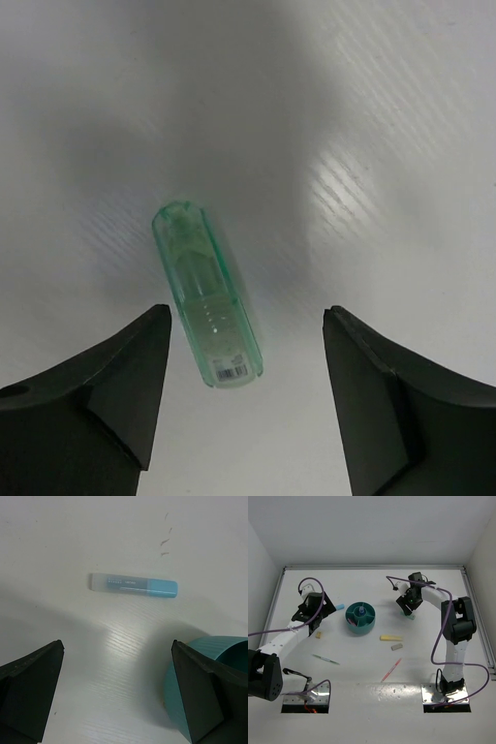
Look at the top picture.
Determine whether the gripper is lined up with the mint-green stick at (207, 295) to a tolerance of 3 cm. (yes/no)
yes
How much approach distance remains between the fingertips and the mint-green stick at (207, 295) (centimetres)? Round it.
about 1 cm
